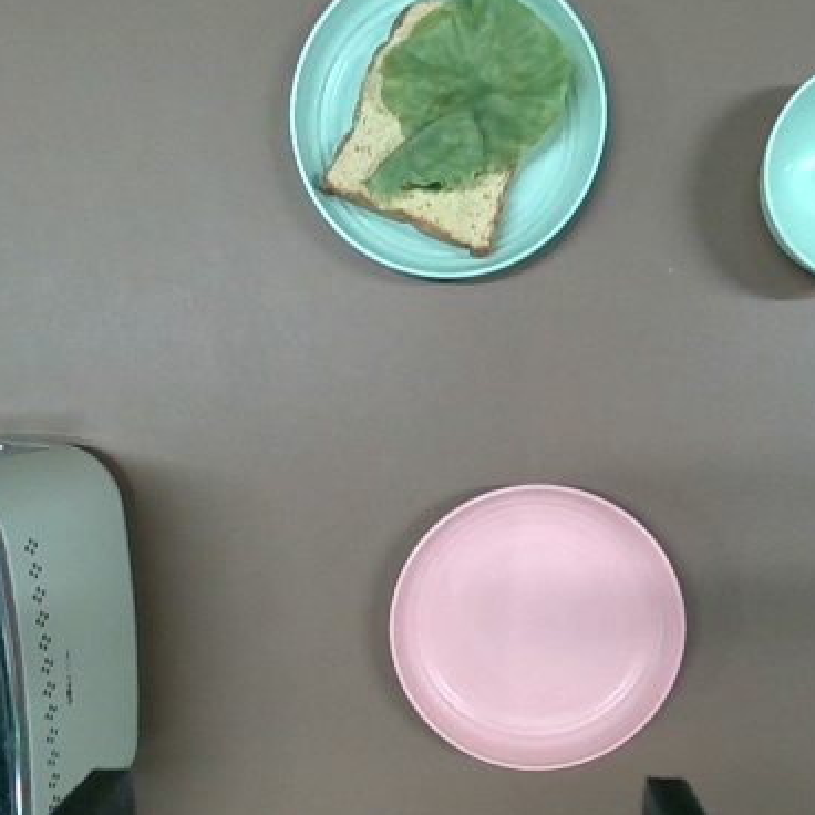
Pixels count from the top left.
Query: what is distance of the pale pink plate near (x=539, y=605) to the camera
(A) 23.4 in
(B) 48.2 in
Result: A
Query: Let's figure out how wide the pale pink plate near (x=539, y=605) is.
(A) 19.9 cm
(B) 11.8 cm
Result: A
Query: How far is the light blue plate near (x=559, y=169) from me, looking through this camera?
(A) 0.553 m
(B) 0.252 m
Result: A
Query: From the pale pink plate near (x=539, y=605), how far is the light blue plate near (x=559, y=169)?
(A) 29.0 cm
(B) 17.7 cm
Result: A
